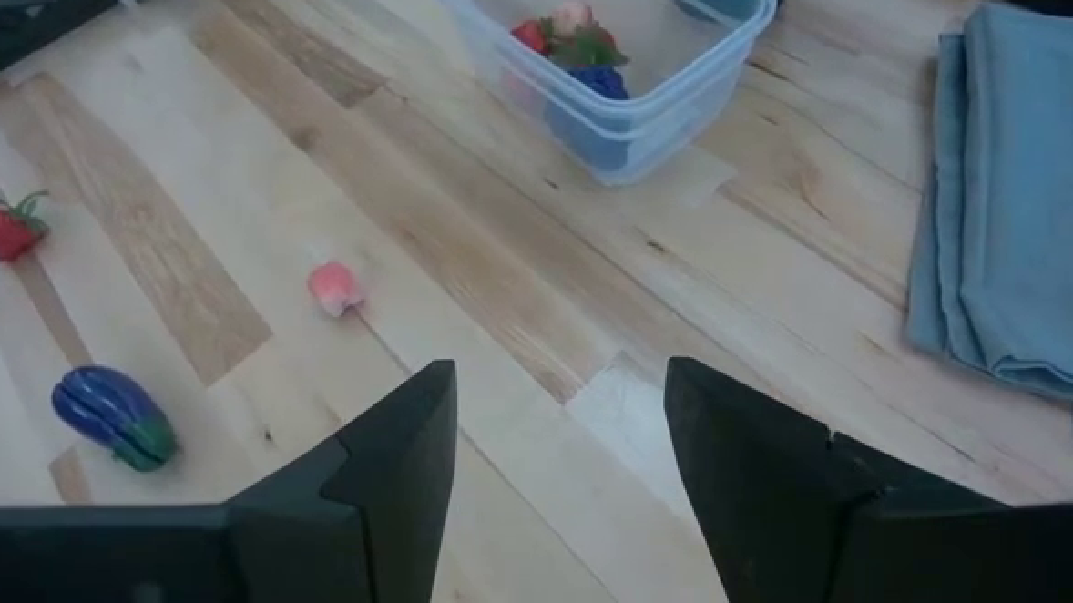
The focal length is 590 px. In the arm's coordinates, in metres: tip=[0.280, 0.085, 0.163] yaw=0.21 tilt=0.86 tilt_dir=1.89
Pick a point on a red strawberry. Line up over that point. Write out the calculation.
Red strawberry: at (13, 230)
Going straight down, the gripper lands at: (579, 508)
Gap right in the image ≈ -0.354 m
Gap up in the image ≈ 0.171 m
Image right, in the arm's axes = (cos(yaw), sin(yaw)) = (cos(0.21), sin(0.21)) = (0.978, 0.208)
Image up, in the arm's axes = (-sin(yaw), cos(yaw)) = (-0.208, 0.978)
Move = gap right × image right + gap up × image up = -0.354 × (0.978, 0.208) + 0.171 × (-0.208, 0.978) = (-0.382, 0.094) m
Target = tip + move = (0.280, 0.085) + (-0.382, 0.094) = (-0.102, 0.179) m
Distance to move = √((-0.382)² + 0.094²) = 0.393 m
Lined up before moving (within 0.02 m)? 0.393 ≥ 0.02, so no
